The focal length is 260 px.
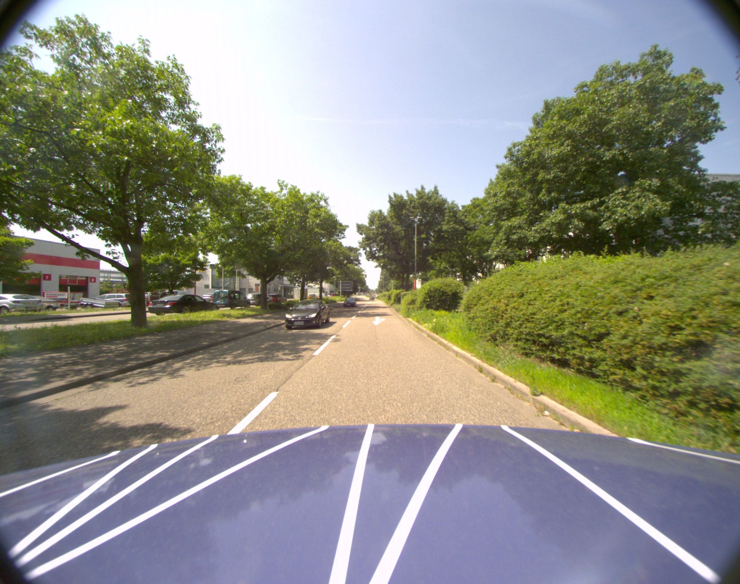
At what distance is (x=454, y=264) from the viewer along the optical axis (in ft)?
142

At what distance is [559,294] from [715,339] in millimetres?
2387

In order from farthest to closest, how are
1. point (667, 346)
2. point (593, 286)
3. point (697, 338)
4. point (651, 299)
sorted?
point (593, 286), point (651, 299), point (667, 346), point (697, 338)

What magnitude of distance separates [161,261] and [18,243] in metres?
10.7

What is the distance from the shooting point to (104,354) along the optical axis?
23.2 feet

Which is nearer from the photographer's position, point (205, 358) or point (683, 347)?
point (683, 347)

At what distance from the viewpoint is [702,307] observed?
259 centimetres

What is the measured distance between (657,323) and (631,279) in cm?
125

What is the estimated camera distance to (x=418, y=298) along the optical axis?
16.8 metres

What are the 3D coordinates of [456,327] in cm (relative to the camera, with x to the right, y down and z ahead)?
(297, 114, 910)

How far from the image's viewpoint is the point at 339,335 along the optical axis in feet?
35.5

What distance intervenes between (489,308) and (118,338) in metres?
11.8

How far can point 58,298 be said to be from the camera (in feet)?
71.5

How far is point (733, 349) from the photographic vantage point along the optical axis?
2.18 m

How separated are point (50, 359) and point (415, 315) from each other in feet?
42.0

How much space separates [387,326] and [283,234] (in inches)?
432

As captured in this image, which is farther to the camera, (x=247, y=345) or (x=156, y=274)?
(x=156, y=274)

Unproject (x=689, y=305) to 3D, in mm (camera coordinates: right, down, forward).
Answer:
(3280, 105, 2682)

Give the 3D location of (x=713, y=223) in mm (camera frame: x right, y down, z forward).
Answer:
(18989, -3974, 14415)

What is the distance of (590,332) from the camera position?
3.54 meters

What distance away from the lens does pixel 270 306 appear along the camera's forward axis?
23.3 m

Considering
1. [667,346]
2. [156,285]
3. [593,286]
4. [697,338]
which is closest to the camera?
[697,338]

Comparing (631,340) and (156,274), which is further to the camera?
(156,274)
